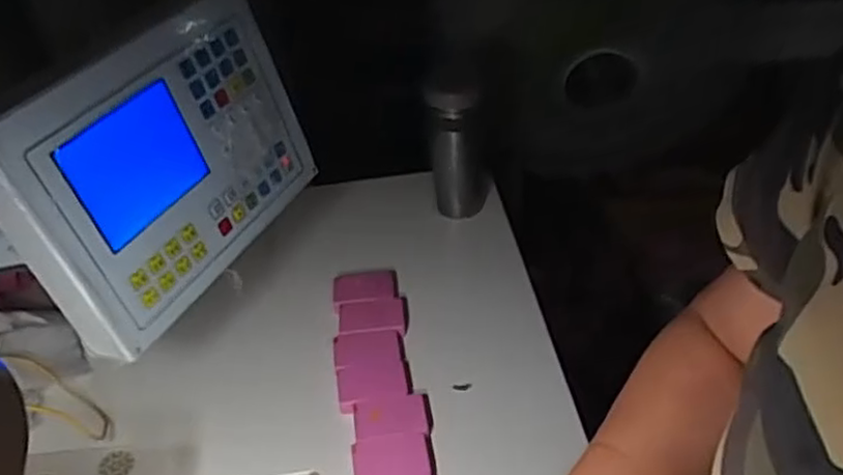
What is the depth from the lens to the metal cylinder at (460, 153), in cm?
84.1
